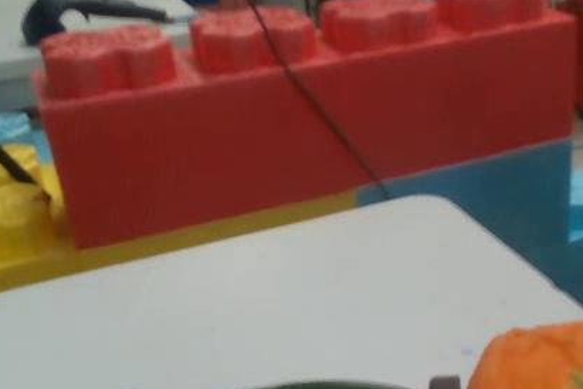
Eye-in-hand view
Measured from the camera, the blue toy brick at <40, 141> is 1141 mm away.
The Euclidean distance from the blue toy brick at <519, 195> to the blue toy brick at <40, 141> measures 634 mm.
